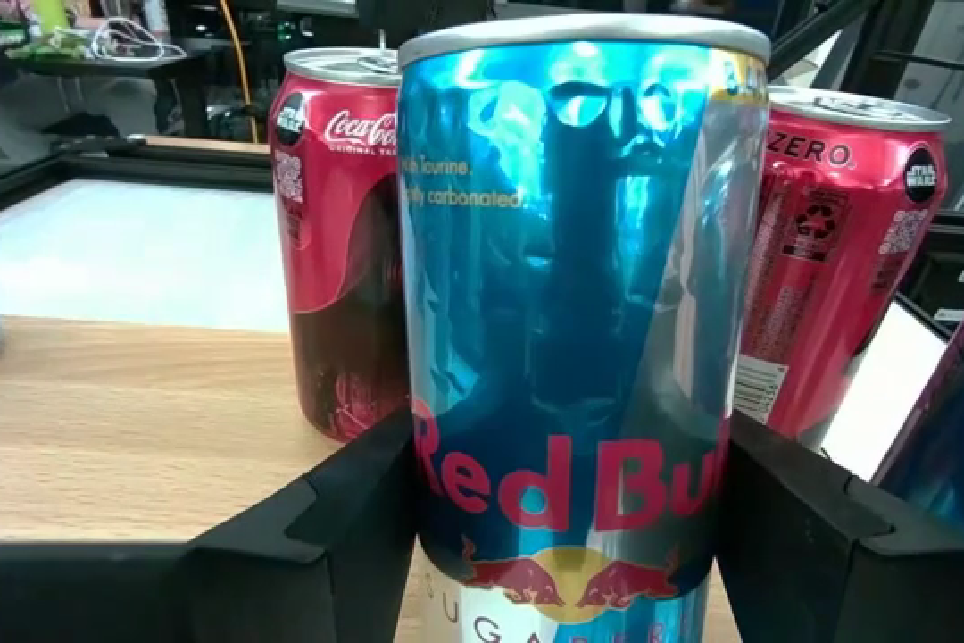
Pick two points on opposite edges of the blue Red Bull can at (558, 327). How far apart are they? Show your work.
True size ~ 4.5 cm
Endpoints: (409, 327), (741, 327)
Apparent size = 741 - 409 = 332 px
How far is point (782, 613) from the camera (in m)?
0.07
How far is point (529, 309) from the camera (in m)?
0.07
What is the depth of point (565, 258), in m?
0.07
